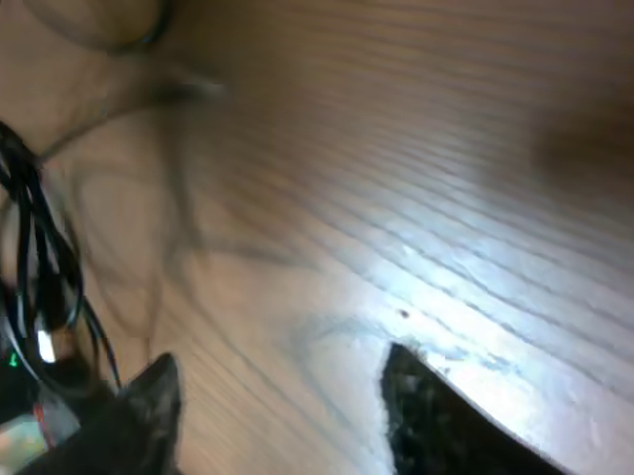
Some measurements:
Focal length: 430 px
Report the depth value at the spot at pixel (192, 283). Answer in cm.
The spot at pixel (192, 283) sits about 23.8 cm away.
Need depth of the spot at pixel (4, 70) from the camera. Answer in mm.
It's roughly 322 mm from the lens.
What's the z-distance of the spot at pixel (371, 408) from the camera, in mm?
Roughly 185 mm from the viewpoint.
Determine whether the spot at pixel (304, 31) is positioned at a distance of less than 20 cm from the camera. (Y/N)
Y.
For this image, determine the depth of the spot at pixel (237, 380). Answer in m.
About 0.233 m.
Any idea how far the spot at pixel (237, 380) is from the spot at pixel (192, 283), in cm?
6.0 cm or so.
